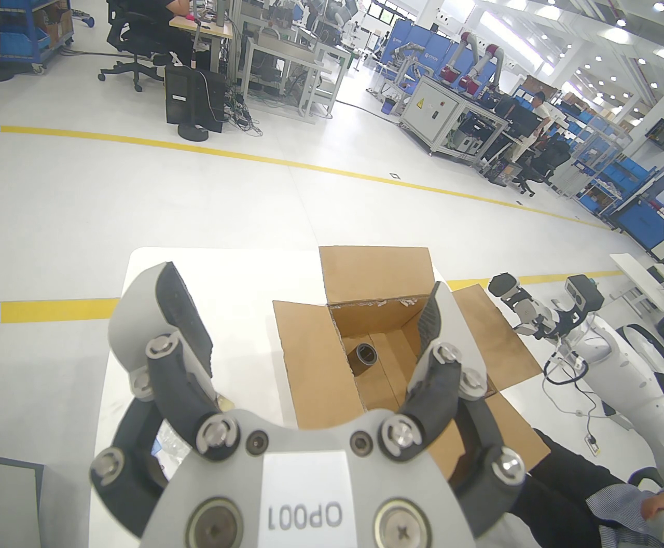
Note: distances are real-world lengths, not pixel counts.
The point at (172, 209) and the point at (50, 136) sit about 1.11 meters from each other.
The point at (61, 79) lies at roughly 2.03 meters from the camera.
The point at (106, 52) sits 2.65 meters from the camera.
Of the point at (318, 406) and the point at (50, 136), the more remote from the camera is the point at (50, 136).
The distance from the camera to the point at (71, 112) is 1.78 meters.
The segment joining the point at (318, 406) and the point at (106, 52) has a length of 4.41 meters.
